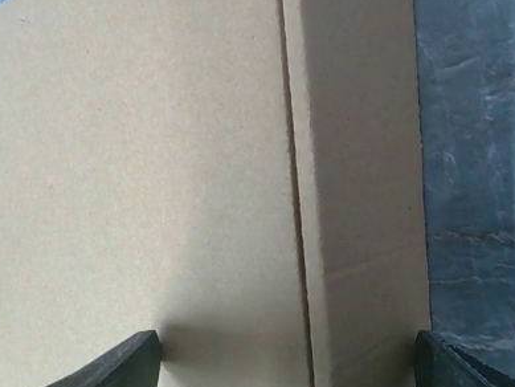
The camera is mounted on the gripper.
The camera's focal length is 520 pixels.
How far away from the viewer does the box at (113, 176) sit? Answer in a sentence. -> As far as I can tell, the box at (113, 176) is 15.1 cm from the camera.
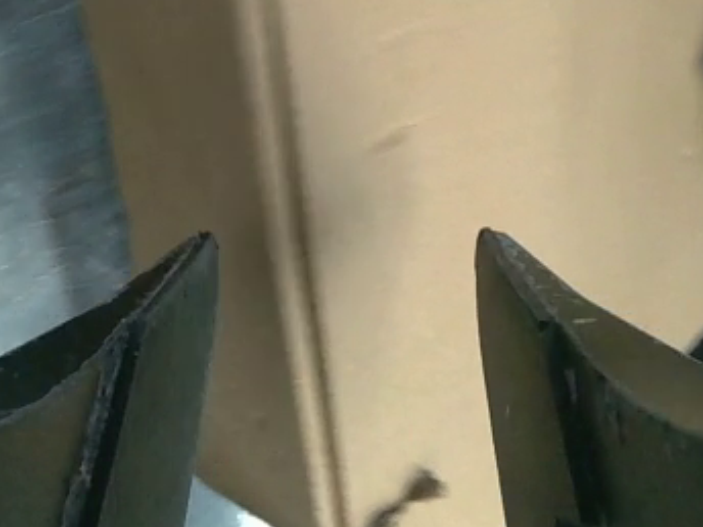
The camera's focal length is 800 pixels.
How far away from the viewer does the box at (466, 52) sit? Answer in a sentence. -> As far as I can tell, the box is 17.9 cm from the camera.
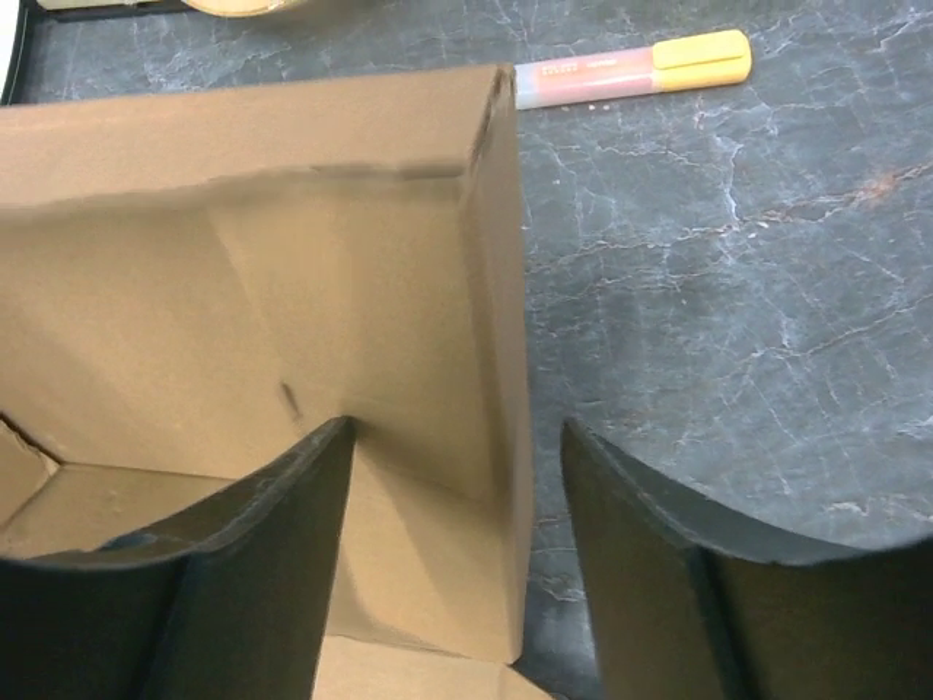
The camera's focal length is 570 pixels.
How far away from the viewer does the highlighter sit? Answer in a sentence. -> As far as I can tell, the highlighter is 27.2 cm from the camera.
